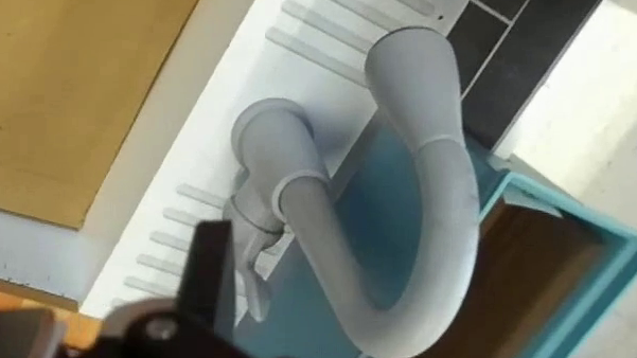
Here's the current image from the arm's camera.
Input: What's the z-distance of point (544, 256) from the camera?
Output: 0.418 meters
Input: What's the z-distance of point (86, 114) from the camera?
Output: 0.525 meters
Input: What's the z-distance of point (158, 104) from the camera?
Output: 0.501 meters
Input: What's the z-distance of point (541, 50) from the camera?
Output: 0.382 meters
Input: What's the z-distance of point (627, 129) from the camera?
Output: 1.290 meters
Input: What's the z-distance of point (423, 310) from the camera?
Output: 0.255 meters
